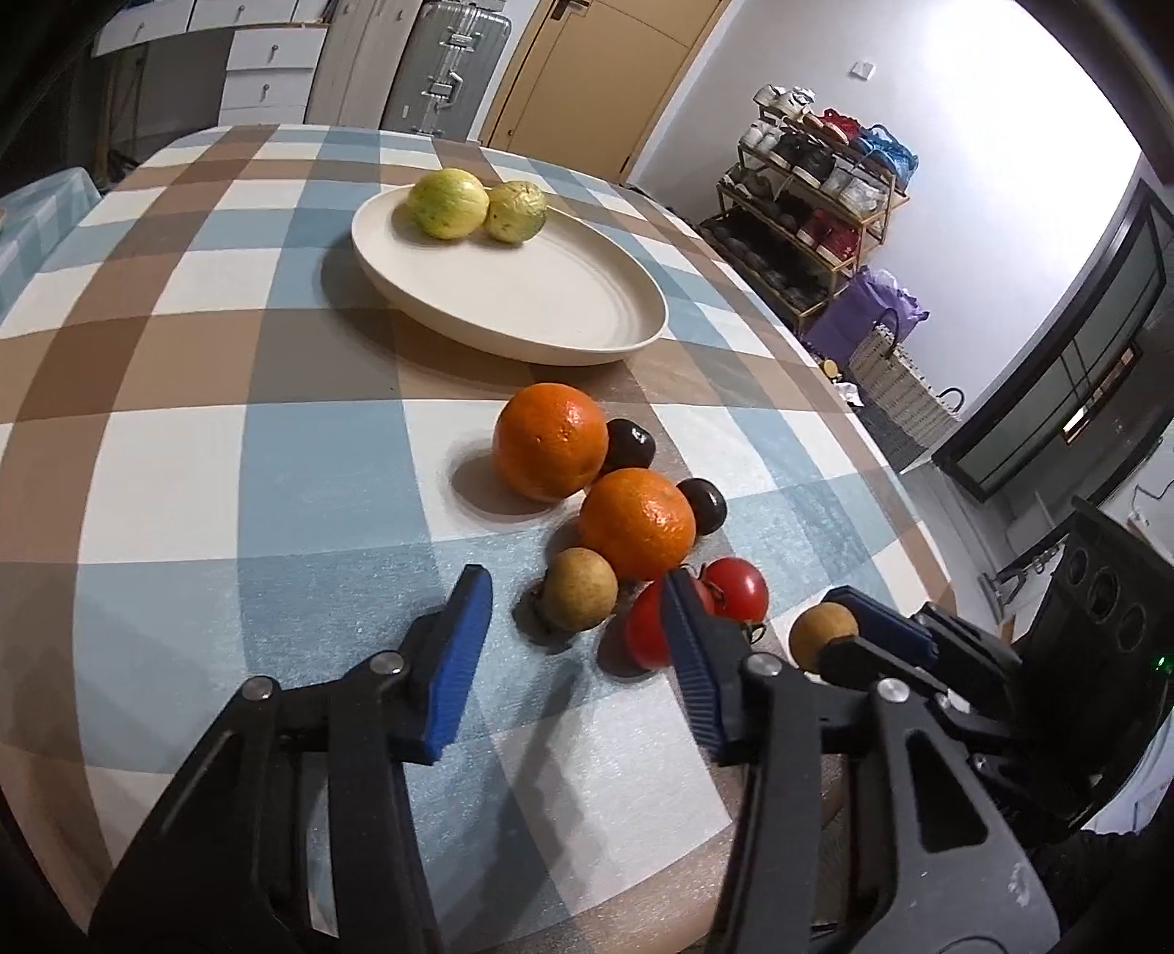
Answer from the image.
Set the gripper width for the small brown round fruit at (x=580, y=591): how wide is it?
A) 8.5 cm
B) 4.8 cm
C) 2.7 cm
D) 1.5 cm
C) 2.7 cm
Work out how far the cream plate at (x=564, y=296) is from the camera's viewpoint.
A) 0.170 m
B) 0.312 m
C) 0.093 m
B) 0.312 m
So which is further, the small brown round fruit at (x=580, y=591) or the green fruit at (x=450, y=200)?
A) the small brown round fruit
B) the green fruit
B) the green fruit
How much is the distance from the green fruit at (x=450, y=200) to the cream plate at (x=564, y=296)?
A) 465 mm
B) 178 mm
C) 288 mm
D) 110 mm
D) 110 mm
